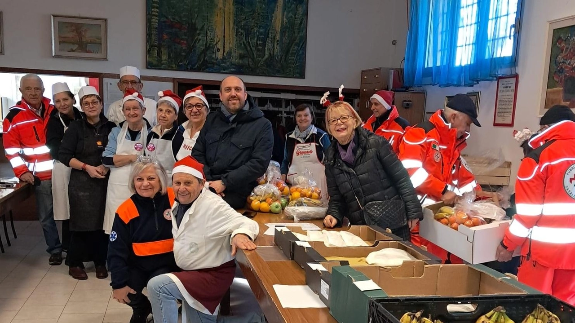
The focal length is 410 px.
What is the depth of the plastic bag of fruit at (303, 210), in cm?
243.8
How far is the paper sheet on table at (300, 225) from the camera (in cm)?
221.1
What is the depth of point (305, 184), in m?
2.807
